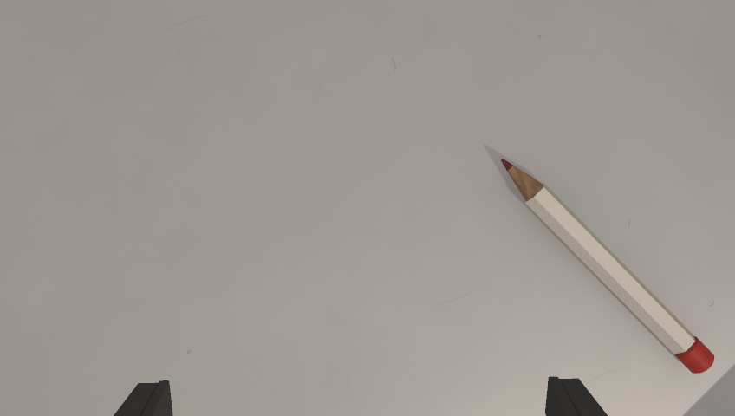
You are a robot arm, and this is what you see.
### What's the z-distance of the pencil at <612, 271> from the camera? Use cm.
approx. 24.3 cm

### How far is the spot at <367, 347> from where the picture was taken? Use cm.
approx. 24.5 cm

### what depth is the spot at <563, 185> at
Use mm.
approx. 253 mm

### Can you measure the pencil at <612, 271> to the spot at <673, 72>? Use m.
approx. 0.084 m

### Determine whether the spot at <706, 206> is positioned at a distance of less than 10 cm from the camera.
no

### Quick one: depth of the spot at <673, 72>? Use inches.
approx. 10.2 in

